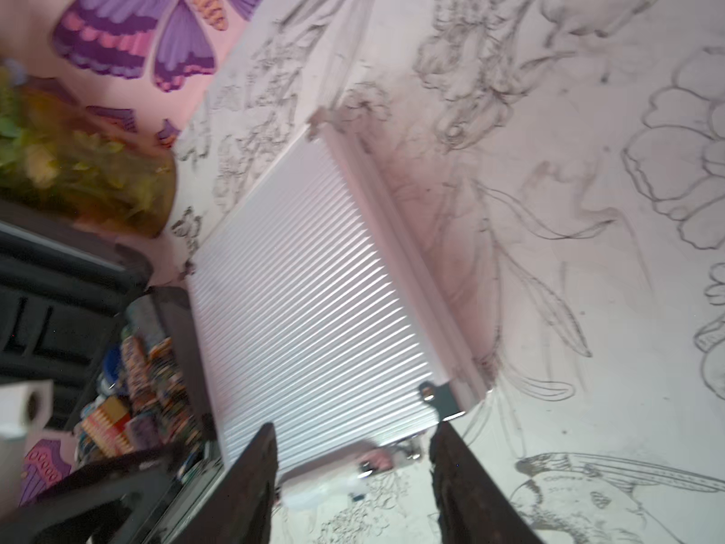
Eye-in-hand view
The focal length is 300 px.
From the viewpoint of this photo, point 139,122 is 46.7 cm away.
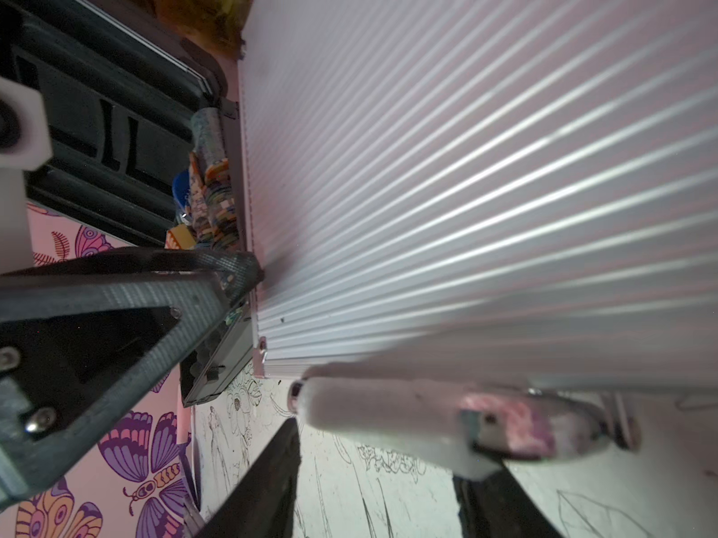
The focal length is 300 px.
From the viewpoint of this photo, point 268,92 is 16.3 cm away.
